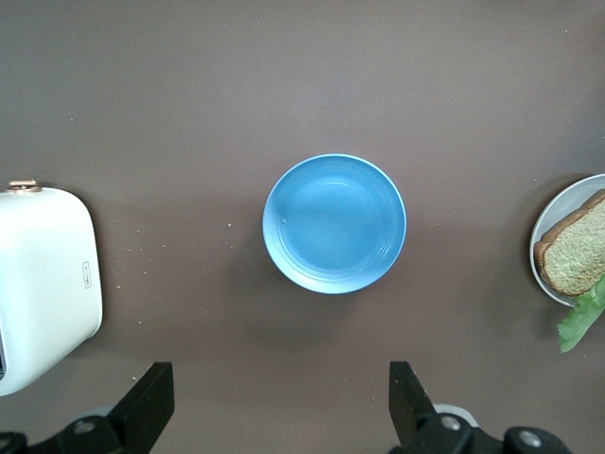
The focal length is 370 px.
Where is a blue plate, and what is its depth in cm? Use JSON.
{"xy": [335, 223], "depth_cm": 52.7}
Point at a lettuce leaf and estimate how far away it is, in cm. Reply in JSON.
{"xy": [583, 317], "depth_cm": 50.9}
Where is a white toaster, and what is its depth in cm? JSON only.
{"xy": [43, 279], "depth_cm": 42.4}
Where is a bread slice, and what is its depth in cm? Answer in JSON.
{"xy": [574, 253], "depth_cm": 51.3}
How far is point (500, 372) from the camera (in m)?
0.585
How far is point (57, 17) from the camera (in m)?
0.474
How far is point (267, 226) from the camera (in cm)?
51.4
